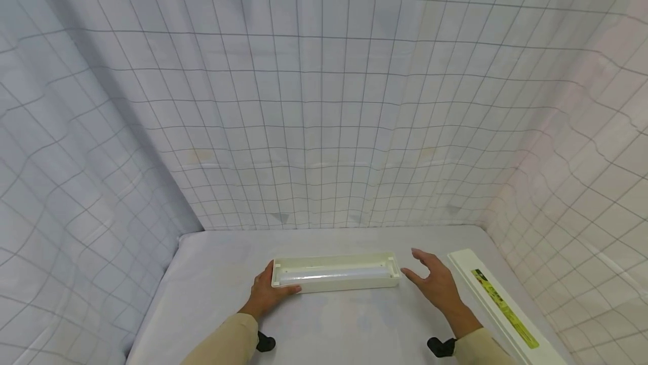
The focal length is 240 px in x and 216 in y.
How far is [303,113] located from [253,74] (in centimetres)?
12.7

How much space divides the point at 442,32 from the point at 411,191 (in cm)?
44.8

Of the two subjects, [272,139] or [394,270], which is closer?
[272,139]

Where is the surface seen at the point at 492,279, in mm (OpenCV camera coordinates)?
(450, 305, 691)

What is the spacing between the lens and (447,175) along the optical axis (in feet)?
2.364

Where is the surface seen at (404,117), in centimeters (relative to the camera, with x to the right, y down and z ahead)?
(16.2, -16.9, 56.3)

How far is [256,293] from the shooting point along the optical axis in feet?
1.935

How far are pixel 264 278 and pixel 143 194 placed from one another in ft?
1.227

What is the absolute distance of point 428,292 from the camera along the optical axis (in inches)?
20.51

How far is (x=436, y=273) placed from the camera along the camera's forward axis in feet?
1.711

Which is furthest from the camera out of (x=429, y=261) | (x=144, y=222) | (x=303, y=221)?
(x=303, y=221)

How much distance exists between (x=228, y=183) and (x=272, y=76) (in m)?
0.337

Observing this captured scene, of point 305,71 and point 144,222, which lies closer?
point 305,71

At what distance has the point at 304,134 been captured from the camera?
0.574 m

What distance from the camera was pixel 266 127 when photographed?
1.828 ft

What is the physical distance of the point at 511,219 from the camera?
70.4cm

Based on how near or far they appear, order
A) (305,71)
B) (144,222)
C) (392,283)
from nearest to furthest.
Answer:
(305,71) → (144,222) → (392,283)

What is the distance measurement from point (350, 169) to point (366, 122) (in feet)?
0.501

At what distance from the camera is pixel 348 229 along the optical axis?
83.2cm

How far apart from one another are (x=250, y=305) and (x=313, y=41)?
62.9 cm

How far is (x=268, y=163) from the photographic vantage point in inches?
24.74

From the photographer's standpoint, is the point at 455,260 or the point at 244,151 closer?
the point at 244,151

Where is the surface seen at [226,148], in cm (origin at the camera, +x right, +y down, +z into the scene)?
(-25.8, -9.2, 58.1)
